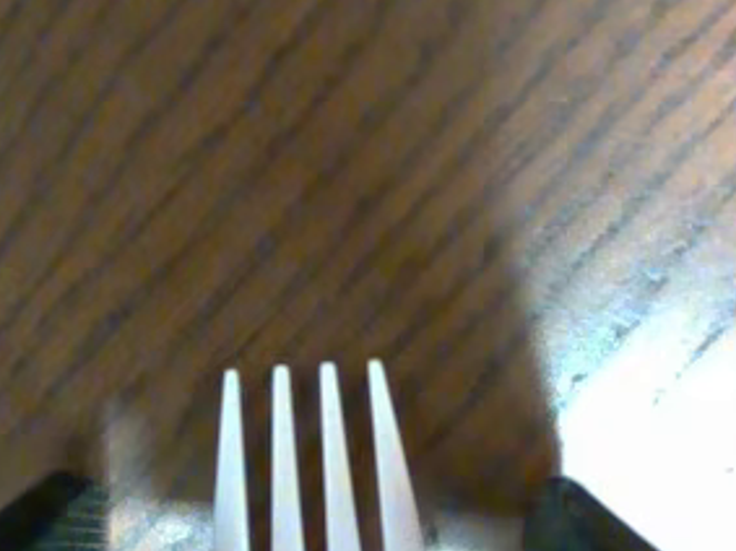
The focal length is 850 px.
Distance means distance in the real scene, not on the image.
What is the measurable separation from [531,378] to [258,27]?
4.7 centimetres

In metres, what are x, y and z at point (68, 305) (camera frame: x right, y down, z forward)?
(-0.032, 0.003, 0.089)

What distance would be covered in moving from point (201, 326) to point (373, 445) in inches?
0.89

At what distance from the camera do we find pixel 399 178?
0.086m

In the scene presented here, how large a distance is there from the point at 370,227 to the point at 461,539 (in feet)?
0.128

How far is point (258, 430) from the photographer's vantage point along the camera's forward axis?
3.66 inches

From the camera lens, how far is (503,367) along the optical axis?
9.3cm

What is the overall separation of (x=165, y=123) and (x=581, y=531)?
0.187 ft

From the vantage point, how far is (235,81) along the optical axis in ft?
0.270

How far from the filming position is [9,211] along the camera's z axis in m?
0.085

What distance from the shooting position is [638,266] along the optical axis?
0.296ft

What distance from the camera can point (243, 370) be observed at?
0.092 metres

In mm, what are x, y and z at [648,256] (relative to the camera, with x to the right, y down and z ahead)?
(29, -2, 90)

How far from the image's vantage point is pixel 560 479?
9.7 centimetres

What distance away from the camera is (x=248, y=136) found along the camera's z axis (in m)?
0.084

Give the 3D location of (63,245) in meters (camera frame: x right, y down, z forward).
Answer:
(-0.032, -0.003, 0.087)

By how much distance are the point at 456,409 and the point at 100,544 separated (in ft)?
0.146
